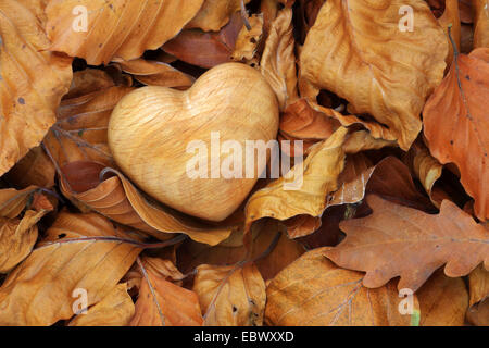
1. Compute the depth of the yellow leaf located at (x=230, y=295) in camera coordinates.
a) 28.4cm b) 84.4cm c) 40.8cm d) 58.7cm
a
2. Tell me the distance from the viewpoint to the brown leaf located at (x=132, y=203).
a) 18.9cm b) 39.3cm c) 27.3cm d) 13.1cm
c
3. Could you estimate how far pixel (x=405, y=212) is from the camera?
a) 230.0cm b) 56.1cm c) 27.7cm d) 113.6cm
c
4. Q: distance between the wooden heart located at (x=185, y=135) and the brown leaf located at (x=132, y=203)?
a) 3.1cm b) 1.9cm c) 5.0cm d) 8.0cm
a
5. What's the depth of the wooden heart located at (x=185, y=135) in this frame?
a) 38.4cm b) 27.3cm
b
